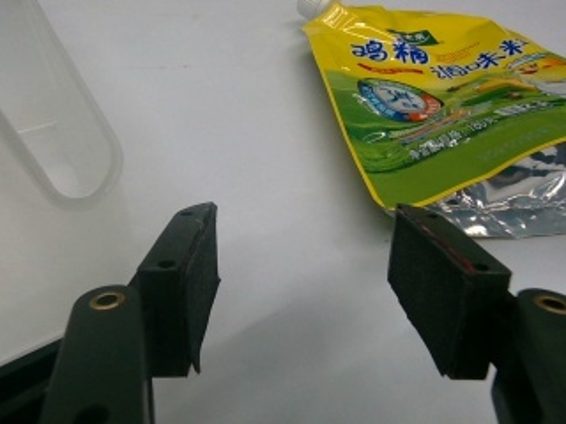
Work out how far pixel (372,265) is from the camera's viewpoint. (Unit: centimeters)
Depth: 14.0 cm.

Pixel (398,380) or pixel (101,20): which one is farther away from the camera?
Pixel (101,20) is farther.

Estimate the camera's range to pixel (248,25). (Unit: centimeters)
It's roughly 26.3 cm from the lens.

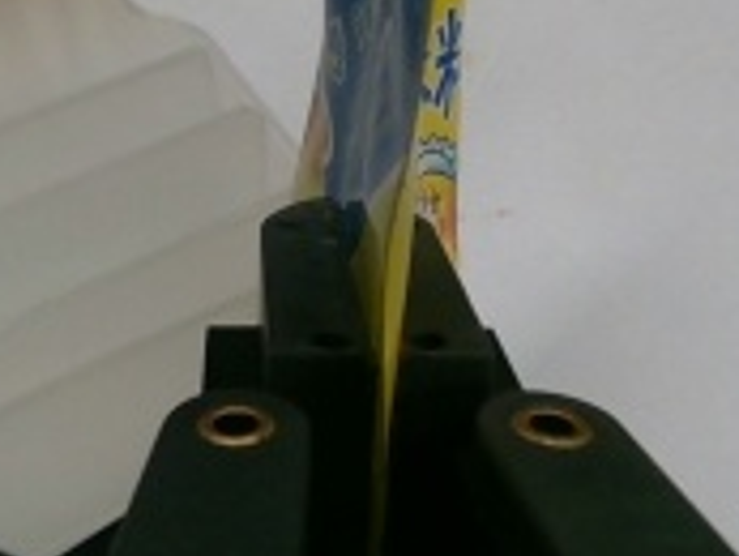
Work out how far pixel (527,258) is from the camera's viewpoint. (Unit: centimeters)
Depth: 28.0 cm.

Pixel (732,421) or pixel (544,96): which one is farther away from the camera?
Pixel (544,96) is farther.

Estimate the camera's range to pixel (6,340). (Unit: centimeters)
It's roughly 19.6 cm from the lens.

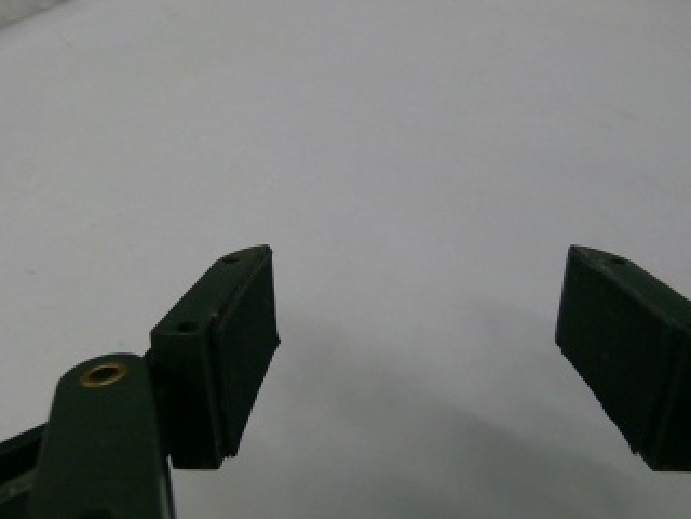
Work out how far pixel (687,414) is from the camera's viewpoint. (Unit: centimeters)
Depth: 6.5 cm.

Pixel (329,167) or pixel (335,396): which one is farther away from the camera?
Pixel (329,167) is farther.

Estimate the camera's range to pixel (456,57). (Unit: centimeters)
It's roughly 25.5 cm from the lens.

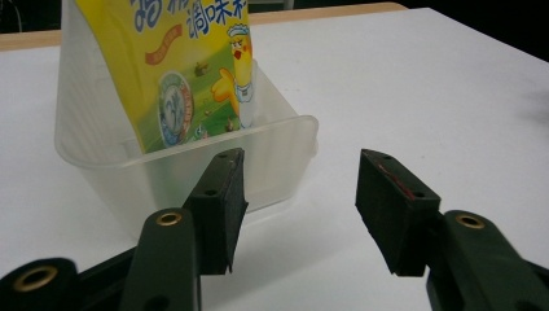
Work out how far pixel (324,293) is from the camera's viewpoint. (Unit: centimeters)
Depth: 18.0 cm.

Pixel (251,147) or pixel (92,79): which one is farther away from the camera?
Pixel (92,79) is farther.

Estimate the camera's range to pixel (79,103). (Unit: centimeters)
It's roughly 17.1 cm from the lens.

